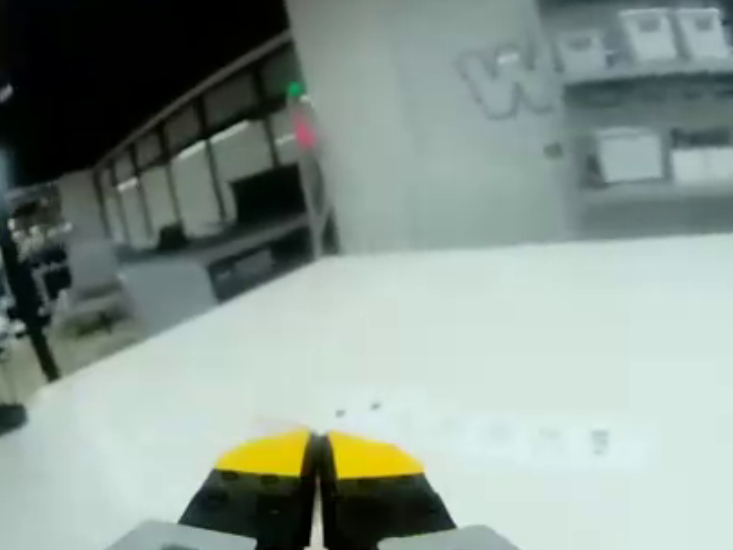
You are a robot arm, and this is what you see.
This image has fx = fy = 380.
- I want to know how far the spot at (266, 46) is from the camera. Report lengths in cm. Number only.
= 319
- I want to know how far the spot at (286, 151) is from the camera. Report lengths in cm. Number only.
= 348
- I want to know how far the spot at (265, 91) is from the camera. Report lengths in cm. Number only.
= 340
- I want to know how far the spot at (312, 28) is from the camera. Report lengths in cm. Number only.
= 258
